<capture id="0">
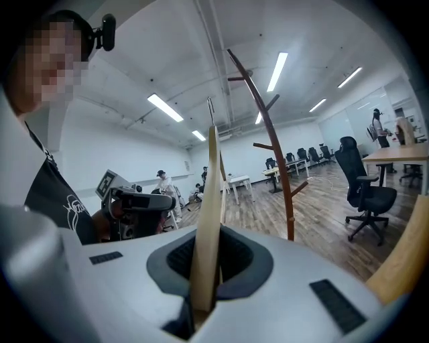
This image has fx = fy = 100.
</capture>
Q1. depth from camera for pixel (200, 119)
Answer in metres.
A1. about 3.60 m

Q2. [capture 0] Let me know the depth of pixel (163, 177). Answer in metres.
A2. about 2.86 m

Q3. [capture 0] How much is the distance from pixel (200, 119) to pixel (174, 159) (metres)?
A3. about 2.04 m

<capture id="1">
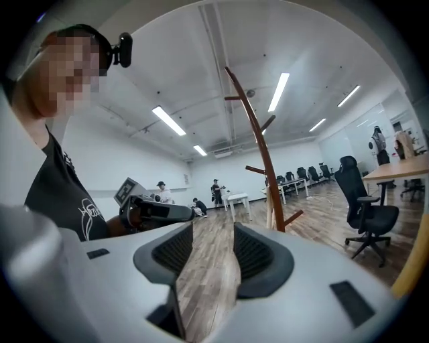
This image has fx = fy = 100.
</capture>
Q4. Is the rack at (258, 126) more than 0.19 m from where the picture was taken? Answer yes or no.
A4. yes

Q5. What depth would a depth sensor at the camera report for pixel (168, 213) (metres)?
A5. about 0.17 m

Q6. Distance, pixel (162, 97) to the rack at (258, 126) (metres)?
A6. about 2.51 m

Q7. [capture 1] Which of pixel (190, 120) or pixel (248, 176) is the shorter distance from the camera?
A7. pixel (190, 120)

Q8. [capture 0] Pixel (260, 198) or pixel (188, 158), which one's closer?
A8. pixel (260, 198)

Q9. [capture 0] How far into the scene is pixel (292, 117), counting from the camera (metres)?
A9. about 4.13 m

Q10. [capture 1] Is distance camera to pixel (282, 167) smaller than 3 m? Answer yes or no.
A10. no

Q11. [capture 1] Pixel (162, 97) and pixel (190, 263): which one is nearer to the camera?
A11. pixel (190, 263)

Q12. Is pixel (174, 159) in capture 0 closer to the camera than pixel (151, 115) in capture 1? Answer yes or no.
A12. no

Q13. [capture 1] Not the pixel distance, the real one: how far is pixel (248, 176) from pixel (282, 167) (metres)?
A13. about 1.90 m

